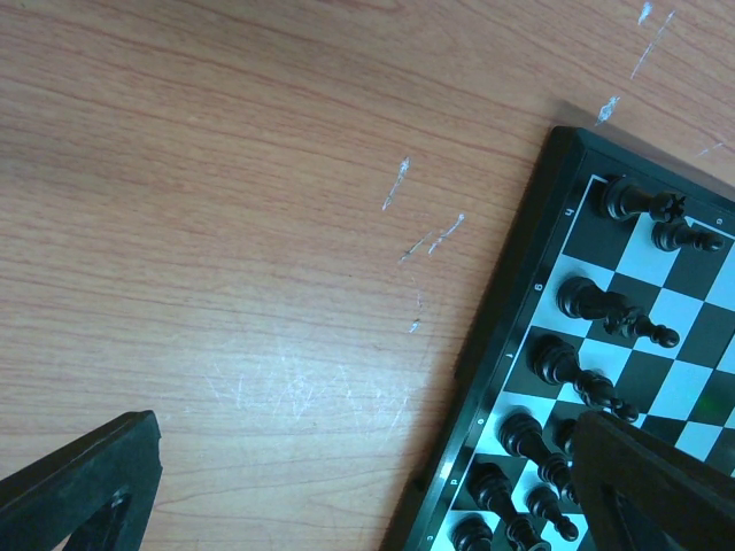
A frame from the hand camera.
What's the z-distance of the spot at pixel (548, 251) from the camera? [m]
0.177m
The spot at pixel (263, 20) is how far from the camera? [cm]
13.9cm
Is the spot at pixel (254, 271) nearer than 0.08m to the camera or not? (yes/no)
no
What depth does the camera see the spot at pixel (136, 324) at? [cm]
15.4cm
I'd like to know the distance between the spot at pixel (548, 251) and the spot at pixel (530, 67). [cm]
7.1cm
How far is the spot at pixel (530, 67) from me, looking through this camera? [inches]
6.7in
